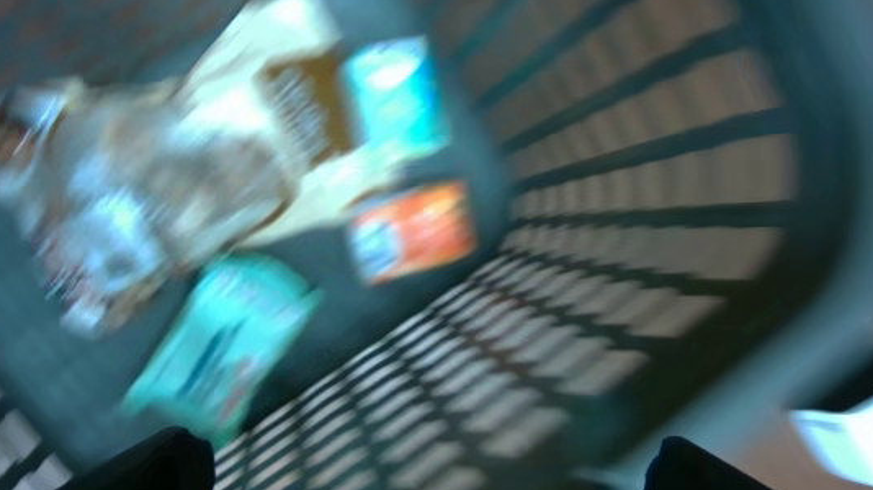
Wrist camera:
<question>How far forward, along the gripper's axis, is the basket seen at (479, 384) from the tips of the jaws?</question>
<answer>The approach depth from the fingertips to the basket seen at (479, 384) is about 12 centimeters.</answer>
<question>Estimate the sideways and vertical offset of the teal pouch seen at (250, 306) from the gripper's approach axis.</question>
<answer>The sideways and vertical offset from the gripper's axis to the teal pouch seen at (250, 306) is 11 centimeters left and 9 centimeters down.</answer>
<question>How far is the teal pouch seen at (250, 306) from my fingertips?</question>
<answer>From the fingertips, the distance to the teal pouch seen at (250, 306) comes to 27 centimeters.</answer>
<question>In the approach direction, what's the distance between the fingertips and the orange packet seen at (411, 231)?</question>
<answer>Depth-wise, along the approach, the orange packet seen at (411, 231) lies in front of the fingers by 27 centimeters.</answer>
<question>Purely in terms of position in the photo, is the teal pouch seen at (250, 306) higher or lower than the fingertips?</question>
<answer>In the photo, the teal pouch seen at (250, 306) appears higher than the fingertips.</answer>
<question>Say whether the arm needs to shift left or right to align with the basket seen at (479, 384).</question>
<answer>The side of the gripper that the basket seen at (479, 384) is on is the right.</answer>
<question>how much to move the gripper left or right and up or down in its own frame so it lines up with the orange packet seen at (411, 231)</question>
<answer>To center the orange packet seen at (411, 231) on the tool axis, the gripper moves 1 centimeter to the left and 6 centimeters down.</answer>
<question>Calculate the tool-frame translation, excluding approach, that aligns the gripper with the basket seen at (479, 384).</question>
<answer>Aligning the claw with the basket seen at (479, 384) in the gripper frame takes 2 centimeters right and 8 centimeters down.</answer>
